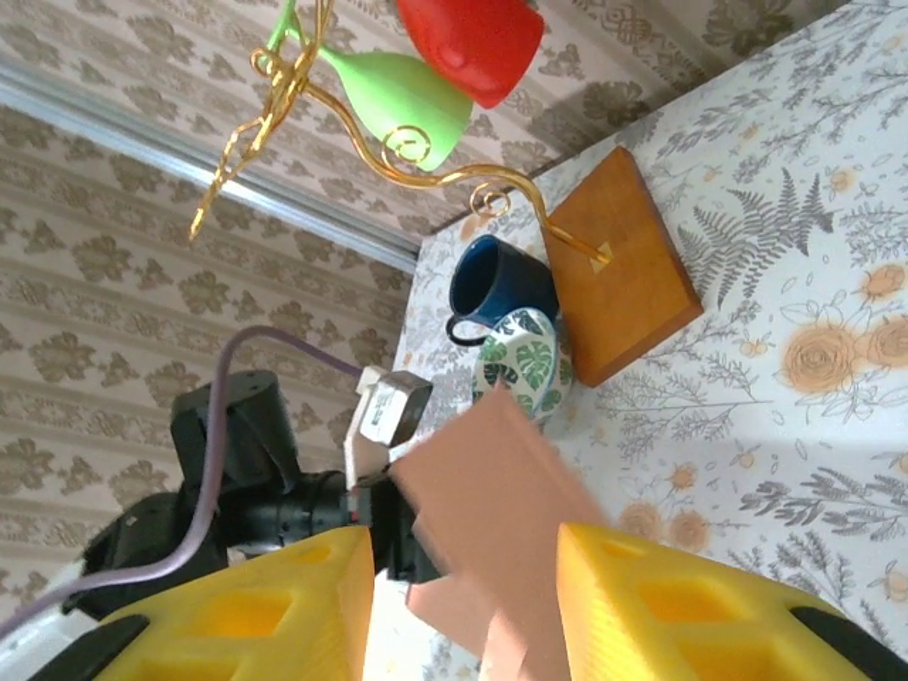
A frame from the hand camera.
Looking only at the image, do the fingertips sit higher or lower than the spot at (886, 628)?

higher

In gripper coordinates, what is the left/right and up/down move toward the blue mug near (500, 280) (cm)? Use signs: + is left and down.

(-4.2, 10.0)

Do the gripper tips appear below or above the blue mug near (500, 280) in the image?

below

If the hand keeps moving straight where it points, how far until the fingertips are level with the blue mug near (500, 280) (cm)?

43.1

